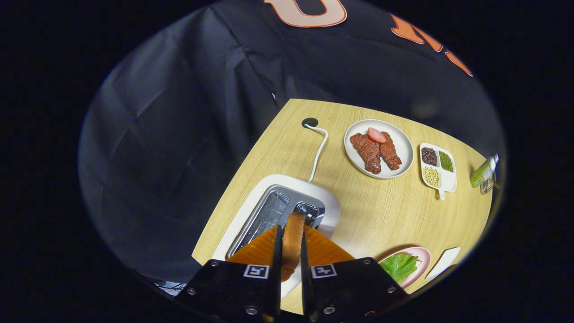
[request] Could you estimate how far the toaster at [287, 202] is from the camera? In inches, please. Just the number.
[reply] 7.0
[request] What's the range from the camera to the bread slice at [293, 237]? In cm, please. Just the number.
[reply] 10.8
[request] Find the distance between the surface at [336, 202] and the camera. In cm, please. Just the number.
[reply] 16.1
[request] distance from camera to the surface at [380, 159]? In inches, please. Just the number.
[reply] 12.2
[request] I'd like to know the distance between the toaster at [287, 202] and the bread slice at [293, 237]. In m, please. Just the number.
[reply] 0.072
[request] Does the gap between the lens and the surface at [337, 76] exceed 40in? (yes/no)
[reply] no
